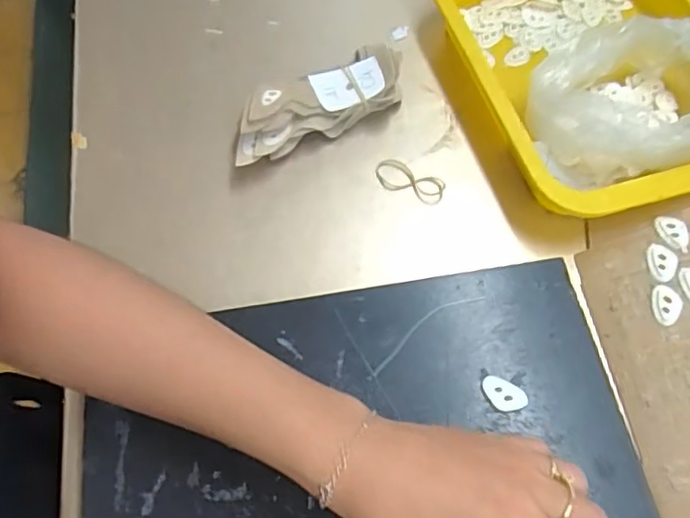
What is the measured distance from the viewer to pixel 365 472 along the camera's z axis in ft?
0.884

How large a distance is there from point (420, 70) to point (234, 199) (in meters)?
0.185

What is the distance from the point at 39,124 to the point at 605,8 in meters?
1.366

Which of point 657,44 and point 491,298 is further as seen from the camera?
point 657,44

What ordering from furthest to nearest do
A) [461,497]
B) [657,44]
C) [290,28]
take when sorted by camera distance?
[290,28]
[657,44]
[461,497]

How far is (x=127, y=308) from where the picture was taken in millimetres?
299

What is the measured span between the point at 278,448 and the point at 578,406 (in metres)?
0.178

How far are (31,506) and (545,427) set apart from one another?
1.045 ft

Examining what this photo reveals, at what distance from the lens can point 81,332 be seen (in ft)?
0.958

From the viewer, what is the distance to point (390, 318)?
14.71 inches

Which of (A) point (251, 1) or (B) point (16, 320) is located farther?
(A) point (251, 1)

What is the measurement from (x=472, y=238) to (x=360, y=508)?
0.217 meters

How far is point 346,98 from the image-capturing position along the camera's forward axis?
17.84 inches

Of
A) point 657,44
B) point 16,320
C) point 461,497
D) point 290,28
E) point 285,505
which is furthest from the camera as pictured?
point 290,28

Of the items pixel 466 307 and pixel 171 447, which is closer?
pixel 171 447

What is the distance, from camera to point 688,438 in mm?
352

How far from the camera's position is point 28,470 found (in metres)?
0.396

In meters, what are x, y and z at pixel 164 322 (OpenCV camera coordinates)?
(-0.088, 0.031, 0.296)

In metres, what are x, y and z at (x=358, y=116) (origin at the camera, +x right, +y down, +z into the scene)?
(0.011, -0.108, 0.461)

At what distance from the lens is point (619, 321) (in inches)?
15.32

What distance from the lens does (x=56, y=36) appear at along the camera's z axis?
4.504 feet

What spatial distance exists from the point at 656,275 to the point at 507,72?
20.0 centimetres

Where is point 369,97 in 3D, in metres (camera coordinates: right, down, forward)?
(0.018, -0.121, 0.452)
